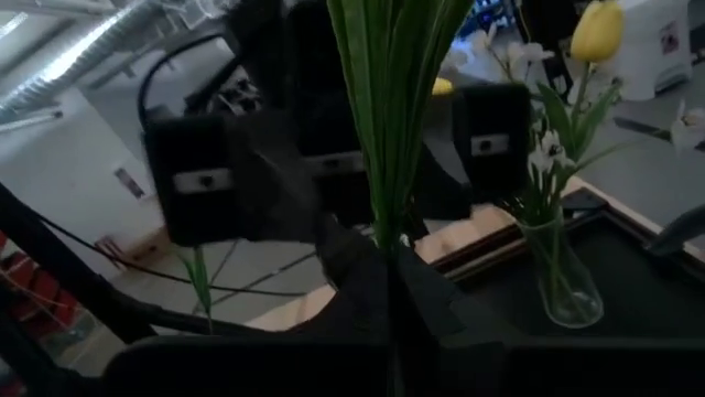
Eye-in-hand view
Prompt: What's the depth of pixel (241, 162) in this frame (millimeters)? Answer in a sentence.
Response: The estimated depth of pixel (241, 162) from the camera is 166 mm.

Prompt: Say the depth of pixel (609, 157). Measure in millimeters. Answer in a sentence.
Response: As far as I can tell, pixel (609, 157) is 1952 mm from the camera.

Prompt: Work out how far pixel (559, 270) is from the camera's viewpoint. Measure in millimeters. Answer in a sentence.
Response: From where the picture was taken, pixel (559, 270) is about 388 mm away.

Prompt: How far away from the viewer does pixel (492, 308) sit (millimeters)? Answer in a sentence.
Response: Measured from the camera, pixel (492, 308) is 480 mm away.

Prompt: quick q: pixel (593, 235) farther from cam than pixel (237, 164)? (Y/N)
Response: Y

Prompt: Find the depth of pixel (90, 95). Measure in millimeters. Answer in a sentence.
Response: The image puts pixel (90, 95) at a depth of 4819 mm.

